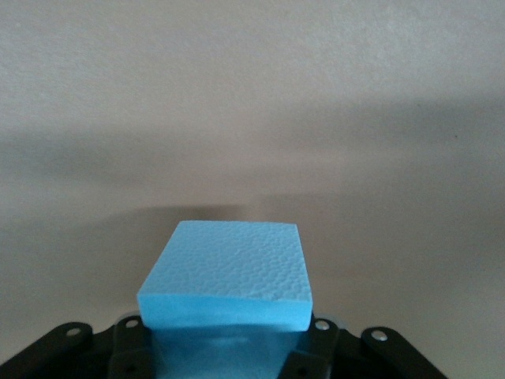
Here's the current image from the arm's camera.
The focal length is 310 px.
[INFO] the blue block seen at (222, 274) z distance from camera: 11.4 cm
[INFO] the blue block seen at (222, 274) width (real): 5.8 cm
